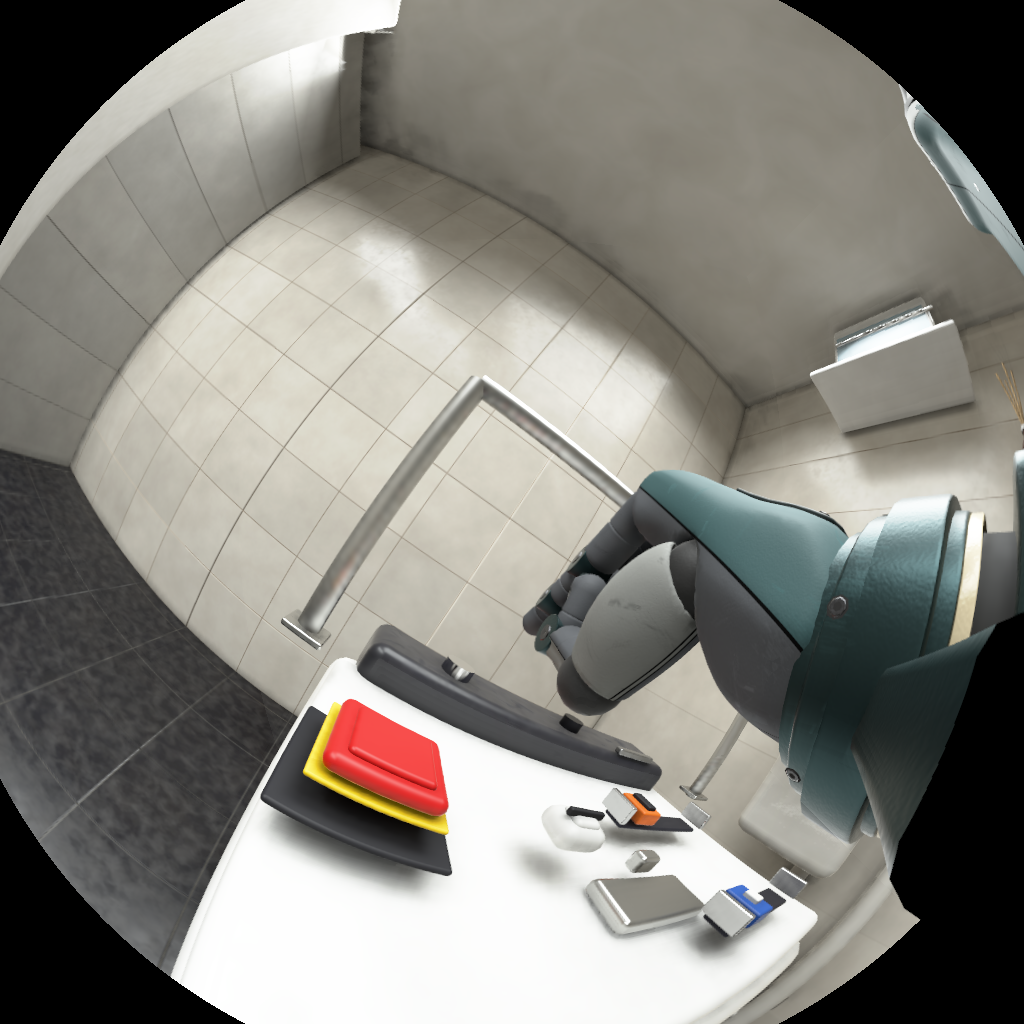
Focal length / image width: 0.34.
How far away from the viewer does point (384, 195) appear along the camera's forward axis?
1292 mm

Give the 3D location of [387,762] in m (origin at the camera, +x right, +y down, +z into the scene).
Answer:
(-0.065, 0.131, 0.141)

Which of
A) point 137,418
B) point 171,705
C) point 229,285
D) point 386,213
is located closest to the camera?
point 171,705

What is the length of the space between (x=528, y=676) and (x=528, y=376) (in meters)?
1.275

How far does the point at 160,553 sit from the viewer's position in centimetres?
93.8

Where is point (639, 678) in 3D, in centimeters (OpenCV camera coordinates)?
(3.4, 4.4, 8.1)

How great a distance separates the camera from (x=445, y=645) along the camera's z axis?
126.1 centimetres

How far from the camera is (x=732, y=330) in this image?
4.760 ft

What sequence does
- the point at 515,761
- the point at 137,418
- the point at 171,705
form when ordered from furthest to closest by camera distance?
1. the point at 137,418
2. the point at 171,705
3. the point at 515,761

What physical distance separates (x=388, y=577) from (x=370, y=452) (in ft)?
1.562

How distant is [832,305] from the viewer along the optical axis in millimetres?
901

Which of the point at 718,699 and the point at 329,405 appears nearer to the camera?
the point at 718,699

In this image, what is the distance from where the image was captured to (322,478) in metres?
1.178

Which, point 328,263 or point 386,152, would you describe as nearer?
point 328,263

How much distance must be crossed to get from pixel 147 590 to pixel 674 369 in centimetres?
282.4

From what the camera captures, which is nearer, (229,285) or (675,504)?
(675,504)

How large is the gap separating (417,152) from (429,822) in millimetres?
2703

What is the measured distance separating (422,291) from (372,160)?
1348 mm

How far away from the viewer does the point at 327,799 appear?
0.122 m

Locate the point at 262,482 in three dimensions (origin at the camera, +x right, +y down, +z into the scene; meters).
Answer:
(-0.968, -0.115, 1.108)

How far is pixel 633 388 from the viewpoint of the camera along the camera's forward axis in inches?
62.08

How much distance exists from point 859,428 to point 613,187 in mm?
1566

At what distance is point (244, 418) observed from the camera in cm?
109.2
